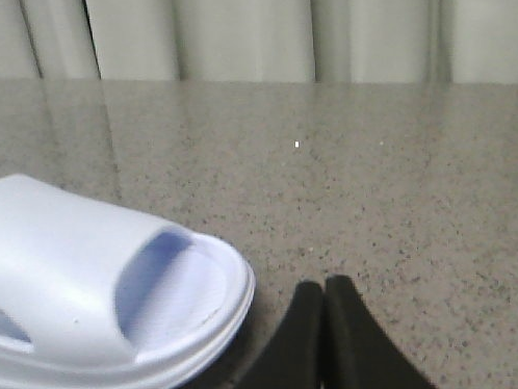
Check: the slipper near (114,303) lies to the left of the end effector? Yes.
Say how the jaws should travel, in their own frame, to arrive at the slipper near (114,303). Left by 8.0 cm / down by 4.2 cm / forward by 6.9 cm.
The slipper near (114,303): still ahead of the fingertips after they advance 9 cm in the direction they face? No.
